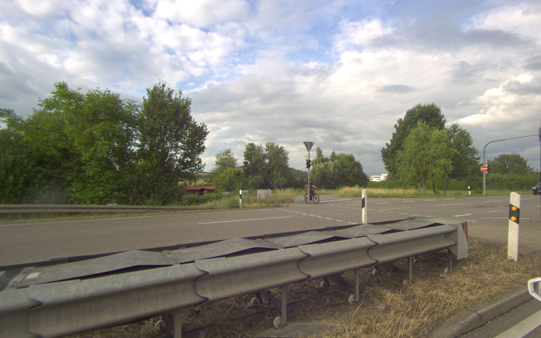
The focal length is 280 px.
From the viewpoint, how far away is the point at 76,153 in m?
15.5

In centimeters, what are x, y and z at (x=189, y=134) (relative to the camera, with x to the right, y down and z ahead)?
(-498, -211, 1664)

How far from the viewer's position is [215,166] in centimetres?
7048

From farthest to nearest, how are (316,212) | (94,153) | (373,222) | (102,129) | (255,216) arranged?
(94,153)
(102,129)
(316,212)
(255,216)
(373,222)

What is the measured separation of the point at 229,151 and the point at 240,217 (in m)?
65.8

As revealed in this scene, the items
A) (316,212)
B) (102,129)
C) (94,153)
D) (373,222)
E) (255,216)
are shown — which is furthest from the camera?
(94,153)

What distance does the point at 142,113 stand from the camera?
1574 centimetres

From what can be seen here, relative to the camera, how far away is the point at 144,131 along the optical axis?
14769mm

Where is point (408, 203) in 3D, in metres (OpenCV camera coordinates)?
(8.23, 1.91, 16.81)

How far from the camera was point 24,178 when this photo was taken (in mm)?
13594

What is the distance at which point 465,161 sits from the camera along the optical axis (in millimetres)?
35002

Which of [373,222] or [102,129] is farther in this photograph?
[102,129]

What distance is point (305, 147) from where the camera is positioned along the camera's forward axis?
20344 millimetres

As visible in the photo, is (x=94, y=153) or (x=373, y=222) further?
(x=94, y=153)

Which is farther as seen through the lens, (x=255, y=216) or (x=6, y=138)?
(x=6, y=138)

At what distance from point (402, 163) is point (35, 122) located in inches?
1364

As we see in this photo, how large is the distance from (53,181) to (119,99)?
5.54 metres

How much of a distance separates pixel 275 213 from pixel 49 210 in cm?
944

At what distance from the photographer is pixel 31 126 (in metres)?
15.1

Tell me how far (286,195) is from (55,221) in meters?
14.2

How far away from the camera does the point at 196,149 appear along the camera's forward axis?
17961mm

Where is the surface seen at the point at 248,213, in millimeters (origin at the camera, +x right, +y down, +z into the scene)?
(-1077, 1819, 12276)

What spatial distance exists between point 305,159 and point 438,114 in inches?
1103
